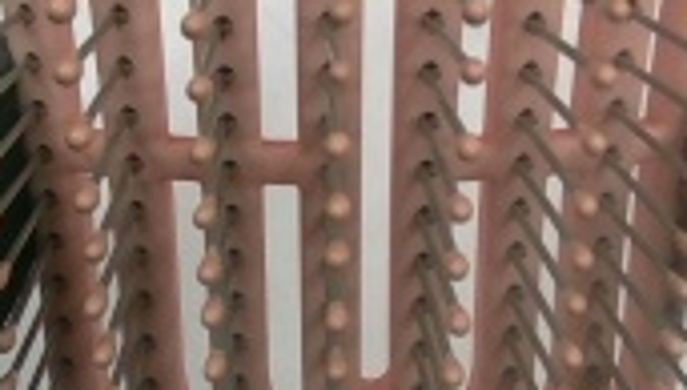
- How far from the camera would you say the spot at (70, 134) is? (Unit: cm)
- 8.3 cm.
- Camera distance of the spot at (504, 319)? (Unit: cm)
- 9.4 cm.
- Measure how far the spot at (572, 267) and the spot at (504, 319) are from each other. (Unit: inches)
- 0.4 in.
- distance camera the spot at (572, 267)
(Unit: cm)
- 9.1 cm.
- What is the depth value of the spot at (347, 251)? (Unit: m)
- 0.088 m.
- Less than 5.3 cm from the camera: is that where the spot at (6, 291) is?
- No.
